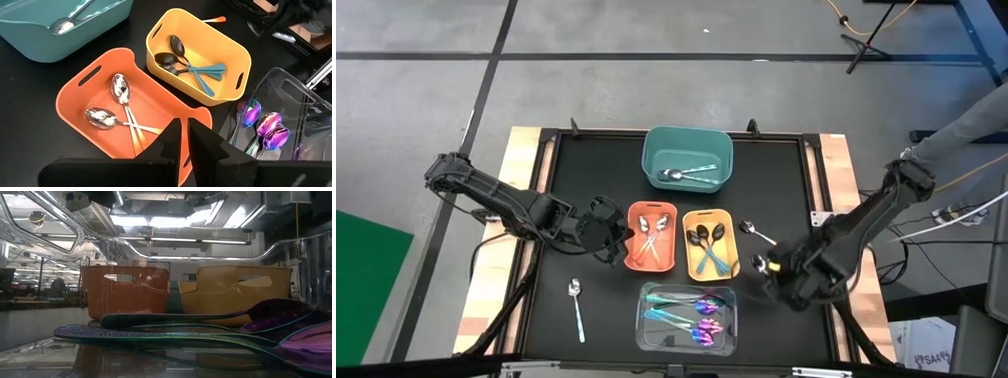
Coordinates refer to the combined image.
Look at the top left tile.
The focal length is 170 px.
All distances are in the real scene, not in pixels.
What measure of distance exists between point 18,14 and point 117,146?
0.32m

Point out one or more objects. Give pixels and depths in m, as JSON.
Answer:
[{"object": "orange bin", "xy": [73, 96], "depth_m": 0.243}]

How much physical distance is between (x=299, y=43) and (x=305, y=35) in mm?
94

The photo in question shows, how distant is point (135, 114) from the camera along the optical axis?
0.32 m

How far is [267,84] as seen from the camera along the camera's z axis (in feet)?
1.22

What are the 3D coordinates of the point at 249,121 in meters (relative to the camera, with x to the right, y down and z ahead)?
(0.183, 0.059, 0.373)

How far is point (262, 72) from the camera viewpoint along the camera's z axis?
1.539 feet

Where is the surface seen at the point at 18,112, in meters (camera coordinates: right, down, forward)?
(-0.240, 0.027, 0.267)

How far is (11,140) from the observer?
25.0 cm

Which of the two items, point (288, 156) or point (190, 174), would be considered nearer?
point (190, 174)

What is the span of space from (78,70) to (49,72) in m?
0.05

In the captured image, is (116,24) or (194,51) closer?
(116,24)

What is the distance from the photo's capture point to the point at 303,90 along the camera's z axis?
0.34m

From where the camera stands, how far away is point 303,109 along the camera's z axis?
378 millimetres

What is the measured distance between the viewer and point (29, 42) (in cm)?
23.9

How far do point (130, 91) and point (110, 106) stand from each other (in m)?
0.04

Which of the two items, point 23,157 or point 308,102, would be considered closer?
point 23,157

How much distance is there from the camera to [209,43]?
0.38 meters
